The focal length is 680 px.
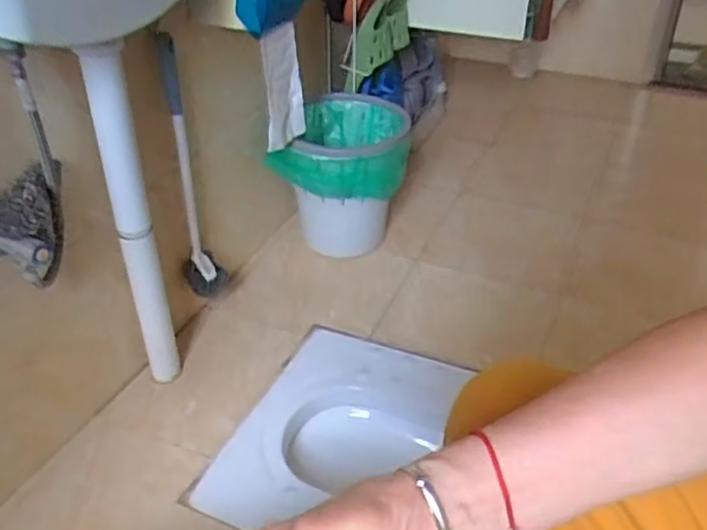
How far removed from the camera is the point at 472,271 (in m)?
1.383

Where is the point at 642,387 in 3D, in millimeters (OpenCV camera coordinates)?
(148, 63, 350)

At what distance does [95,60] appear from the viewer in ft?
2.632

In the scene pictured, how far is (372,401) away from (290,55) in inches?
22.92

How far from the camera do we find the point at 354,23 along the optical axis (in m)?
1.397

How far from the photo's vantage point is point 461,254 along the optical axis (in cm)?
141.2

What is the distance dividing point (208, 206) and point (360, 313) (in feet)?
1.106

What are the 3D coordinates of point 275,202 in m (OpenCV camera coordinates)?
(-0.162, -0.128, 1.412)

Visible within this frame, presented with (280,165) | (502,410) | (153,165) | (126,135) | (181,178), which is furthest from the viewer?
(280,165)

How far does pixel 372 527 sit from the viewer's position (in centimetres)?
31.0

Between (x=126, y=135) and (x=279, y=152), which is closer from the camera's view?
(x=126, y=135)

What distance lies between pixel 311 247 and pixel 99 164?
56.0 cm

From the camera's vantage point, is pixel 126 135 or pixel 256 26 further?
pixel 256 26

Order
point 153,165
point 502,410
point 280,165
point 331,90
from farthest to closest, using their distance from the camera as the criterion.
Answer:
point 331,90 → point 280,165 → point 153,165 → point 502,410

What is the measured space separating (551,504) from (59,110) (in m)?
0.751

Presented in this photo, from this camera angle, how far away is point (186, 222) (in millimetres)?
1133

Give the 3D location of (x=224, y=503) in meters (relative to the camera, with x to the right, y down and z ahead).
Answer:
(-0.177, 0.327, 0.940)

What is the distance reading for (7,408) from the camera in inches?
34.94

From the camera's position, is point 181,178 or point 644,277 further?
point 644,277

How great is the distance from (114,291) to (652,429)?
0.874 metres

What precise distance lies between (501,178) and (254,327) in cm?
72.6

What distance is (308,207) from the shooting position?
1.315m

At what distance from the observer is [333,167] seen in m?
1.200
